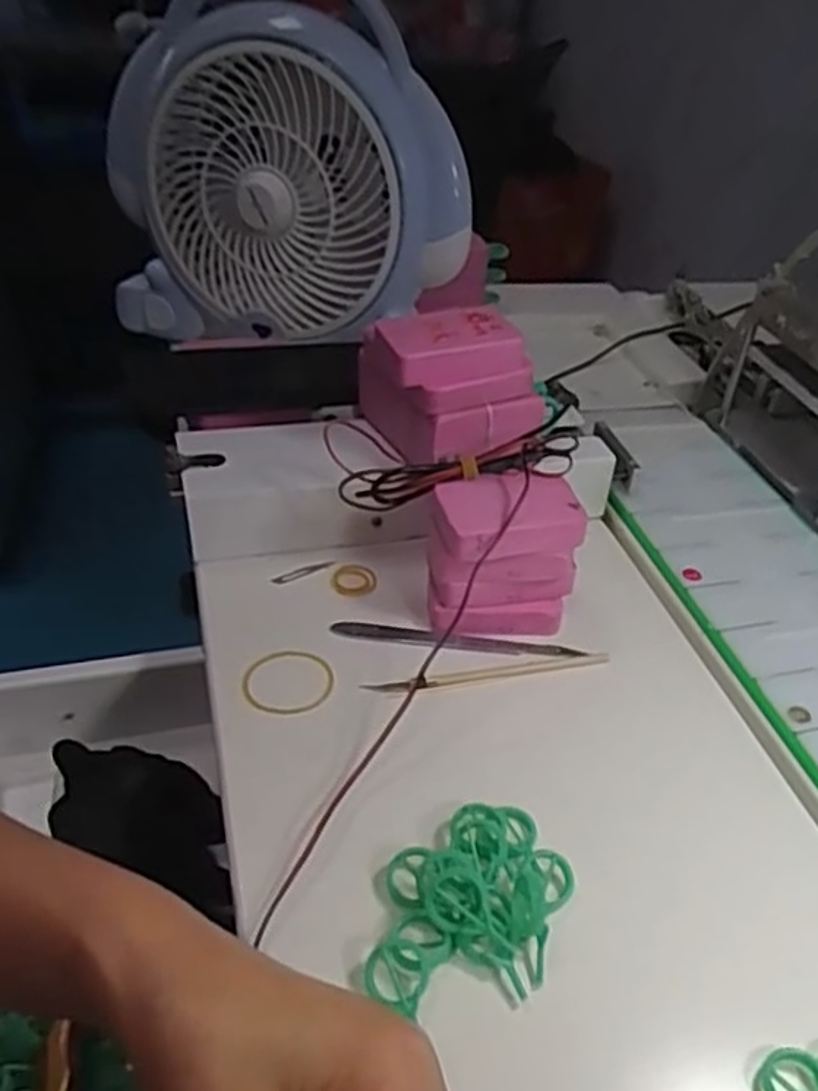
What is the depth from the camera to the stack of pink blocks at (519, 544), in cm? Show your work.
Edge pixels: (506, 472), (506, 634)
Physical size across the view: about 8.6 cm
Apparent size = 634 - 472 = 162 px
Focal length: about 880 px
Depth = focal length * physical size / apparent size = 880 * 8.6 / 162 = 46.7 cm
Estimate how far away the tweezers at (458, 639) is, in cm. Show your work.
Edge pixels: (329, 628), (589, 656)
Physical size across the view: about 13.9 cm
Apparent size = sqrt((589 - 329)^2 + (656 - 628)^2) = 262 px
Depth = focal length * physical size / apparent size = 880 * 13.9 / 262 = 46.7 cm
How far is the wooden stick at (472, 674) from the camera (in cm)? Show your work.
Edge pixels: (370, 692), (605, 655)
Physical size across the view: about 12.3 cm
Apparent size = sqrt((605 - 370)^2 + (692 - 655)^2) = 238 px
Depth = focal length * physical size / apparent size = 880 * 12.3 / 238 = 45.5 cm
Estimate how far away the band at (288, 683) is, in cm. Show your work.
Edge pixels: (241, 682), (335, 682)
Physical size across the view: about 4.7 cm
Apparent size = 335 - 241 = 94 px
Depth = focal length * physical size / apparent size = 880 * 4.7 / 94 = 44.0 cm
